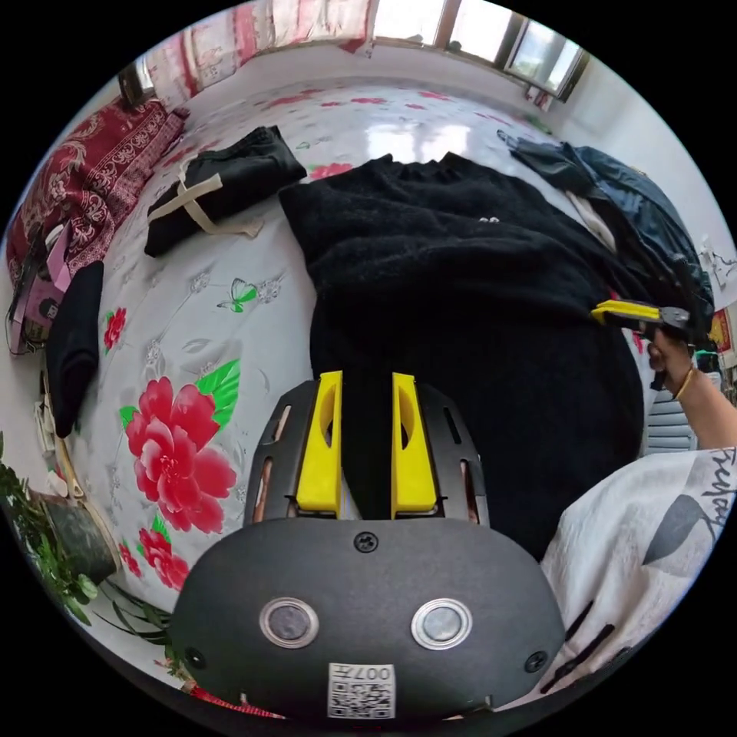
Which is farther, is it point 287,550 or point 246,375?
point 246,375

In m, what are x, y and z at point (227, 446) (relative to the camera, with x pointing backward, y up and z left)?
(-0.171, -0.069, 0.138)

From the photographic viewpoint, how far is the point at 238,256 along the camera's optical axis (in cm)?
20.8

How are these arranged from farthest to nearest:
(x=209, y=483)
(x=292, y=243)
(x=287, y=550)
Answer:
(x=292, y=243), (x=209, y=483), (x=287, y=550)

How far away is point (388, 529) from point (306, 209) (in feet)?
0.922

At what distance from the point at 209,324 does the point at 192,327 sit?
27 mm

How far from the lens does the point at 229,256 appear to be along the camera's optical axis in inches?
8.18

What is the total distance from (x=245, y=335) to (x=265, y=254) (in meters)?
0.102

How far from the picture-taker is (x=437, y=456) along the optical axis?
75mm

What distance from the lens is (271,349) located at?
0.191 metres

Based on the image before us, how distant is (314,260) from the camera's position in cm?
20.0

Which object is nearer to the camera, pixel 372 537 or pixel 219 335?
pixel 372 537

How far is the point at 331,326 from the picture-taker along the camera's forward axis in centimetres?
19.6

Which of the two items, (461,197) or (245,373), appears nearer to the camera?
(245,373)

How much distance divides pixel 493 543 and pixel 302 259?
0.872ft

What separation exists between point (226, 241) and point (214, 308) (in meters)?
0.104

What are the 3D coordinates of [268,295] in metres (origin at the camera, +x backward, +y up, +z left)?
(-0.201, 0.082, 0.108)

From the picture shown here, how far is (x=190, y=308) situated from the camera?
0.193 meters

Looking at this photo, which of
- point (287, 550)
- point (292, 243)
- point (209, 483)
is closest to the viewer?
point (287, 550)

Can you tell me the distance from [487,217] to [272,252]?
0.947 feet

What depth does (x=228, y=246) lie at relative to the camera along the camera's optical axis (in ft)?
0.691

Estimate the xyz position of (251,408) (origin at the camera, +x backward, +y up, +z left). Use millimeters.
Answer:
(-179, -32, 112)

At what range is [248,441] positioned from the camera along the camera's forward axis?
0.174 m
